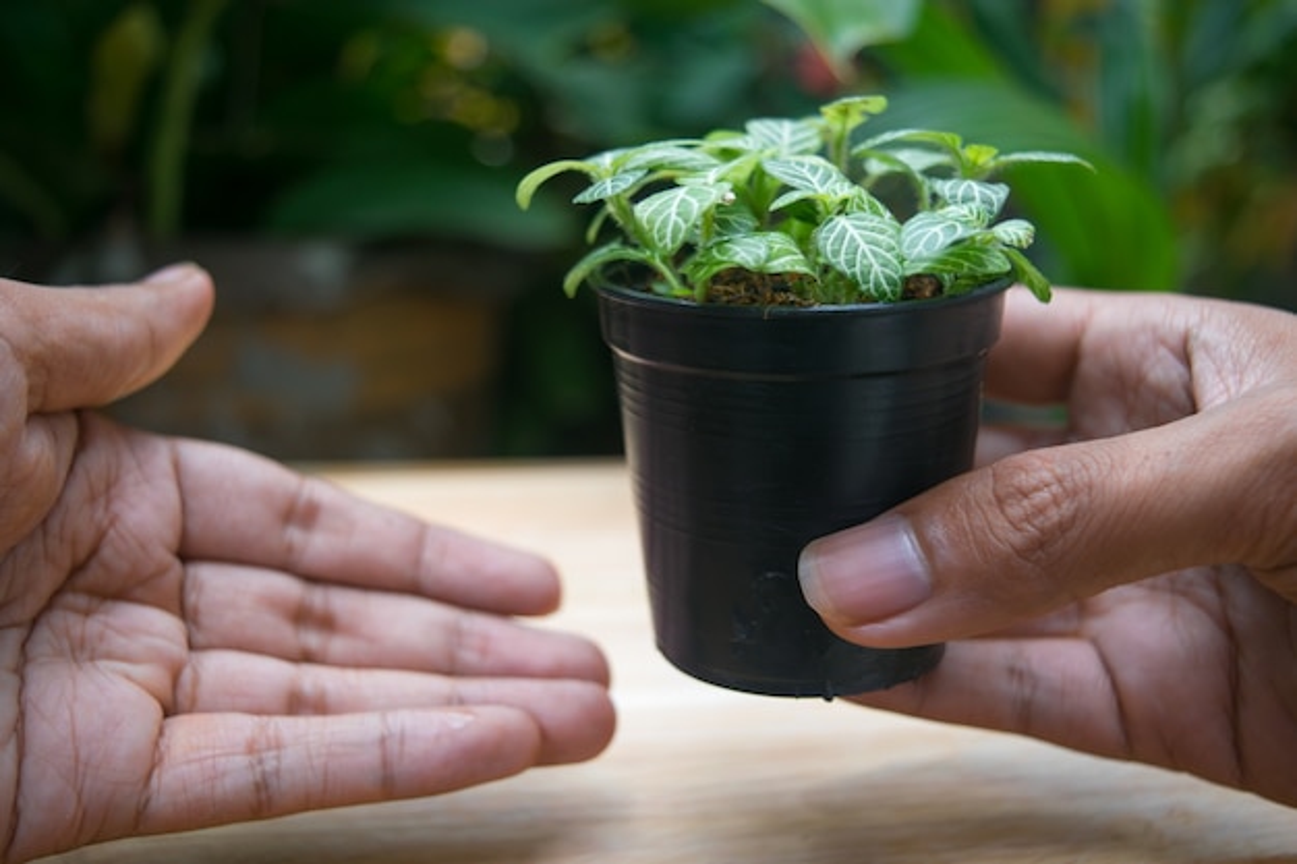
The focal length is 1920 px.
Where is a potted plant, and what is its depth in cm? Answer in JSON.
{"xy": [792, 361], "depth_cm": 32.5}
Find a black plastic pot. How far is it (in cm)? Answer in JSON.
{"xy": [786, 463], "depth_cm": 33.5}
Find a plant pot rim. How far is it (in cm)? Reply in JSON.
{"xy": [806, 309], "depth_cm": 32.1}
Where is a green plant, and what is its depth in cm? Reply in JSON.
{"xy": [804, 212], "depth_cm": 35.6}
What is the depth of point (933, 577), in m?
0.328
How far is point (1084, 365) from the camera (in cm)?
40.7
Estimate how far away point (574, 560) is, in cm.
53.2
